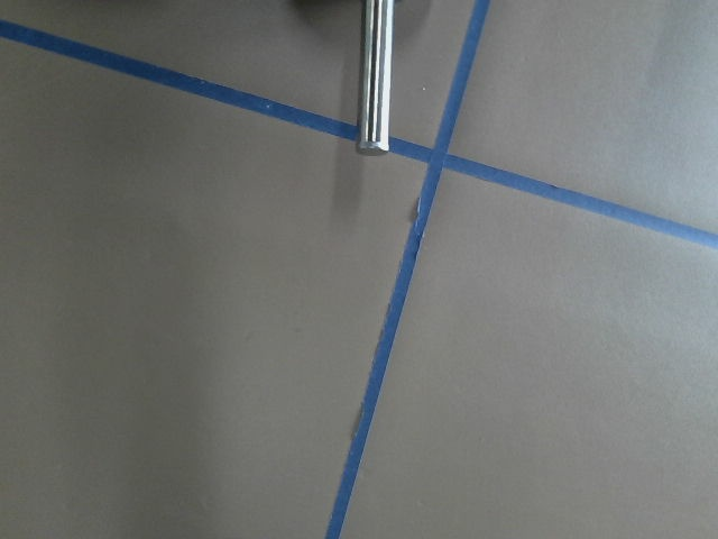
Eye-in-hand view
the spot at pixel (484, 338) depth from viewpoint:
37.7 centimeters
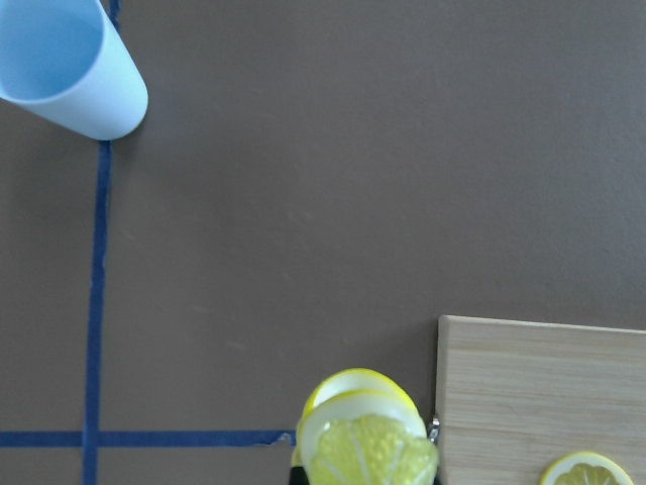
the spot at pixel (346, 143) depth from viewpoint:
33.2 centimeters
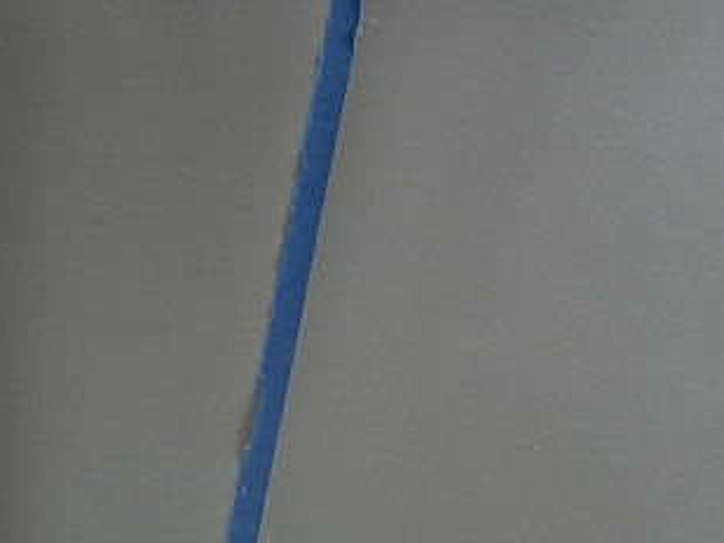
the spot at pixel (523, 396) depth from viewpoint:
36.0 centimeters
